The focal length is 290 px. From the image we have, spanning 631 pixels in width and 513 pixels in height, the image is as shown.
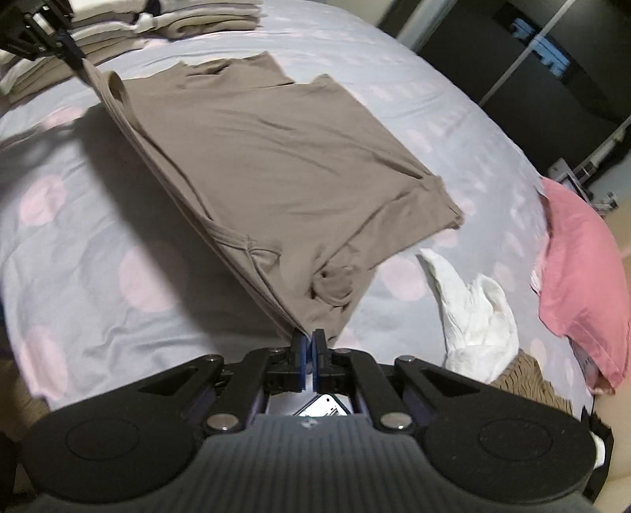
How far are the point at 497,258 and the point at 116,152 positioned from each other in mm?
652

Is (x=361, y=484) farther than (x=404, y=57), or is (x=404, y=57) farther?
(x=404, y=57)

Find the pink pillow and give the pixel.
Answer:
[583,268]

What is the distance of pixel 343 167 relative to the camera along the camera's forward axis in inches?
14.86

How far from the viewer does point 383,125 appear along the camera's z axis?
0.526m

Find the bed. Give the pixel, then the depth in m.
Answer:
(79, 220), 0.226 m

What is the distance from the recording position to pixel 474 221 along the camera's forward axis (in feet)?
1.714

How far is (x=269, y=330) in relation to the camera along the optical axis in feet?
0.844

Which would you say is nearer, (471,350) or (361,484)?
(361,484)

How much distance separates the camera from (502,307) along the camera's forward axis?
380mm

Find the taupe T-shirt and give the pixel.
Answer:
[275, 157]

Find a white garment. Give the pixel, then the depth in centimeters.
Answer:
(473,315), 35.8 centimeters

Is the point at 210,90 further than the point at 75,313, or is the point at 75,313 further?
the point at 210,90

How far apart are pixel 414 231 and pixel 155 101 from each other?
0.391 meters

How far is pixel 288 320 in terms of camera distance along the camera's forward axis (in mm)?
149

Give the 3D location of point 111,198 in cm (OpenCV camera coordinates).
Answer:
(-20.8, -6.7, 25.0)

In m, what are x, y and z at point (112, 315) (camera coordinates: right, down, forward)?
(-0.168, 0.044, 0.206)

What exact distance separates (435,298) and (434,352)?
7.5cm

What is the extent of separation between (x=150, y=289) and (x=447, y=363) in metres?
0.337

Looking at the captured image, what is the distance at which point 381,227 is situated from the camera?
1.218 ft

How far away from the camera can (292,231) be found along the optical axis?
0.935 feet
